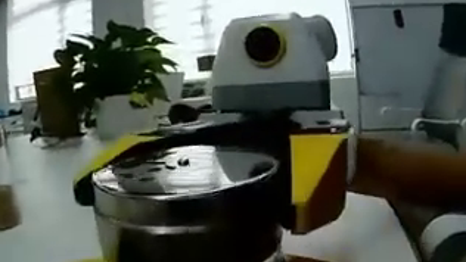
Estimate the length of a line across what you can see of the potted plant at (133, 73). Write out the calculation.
Real span ≈ 31.1 cm
Edge pixels: (76, 95), (170, 60)
Span in the image = sqrt((170 - 76)^2 + (95 - 60)^2) = 100 px
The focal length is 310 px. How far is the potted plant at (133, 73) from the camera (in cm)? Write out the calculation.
Depth = focal length * real span / span in the image = 310 * 31.1 / 100 = 96.4 cm
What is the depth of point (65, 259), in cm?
24.3
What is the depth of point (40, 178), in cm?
51.7
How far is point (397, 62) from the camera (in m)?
1.660
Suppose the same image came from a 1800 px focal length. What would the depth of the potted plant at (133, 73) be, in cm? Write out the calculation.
Depth = focal length * real span / span in the image = 1800 * 31.1 / 100 = 559.8 cm
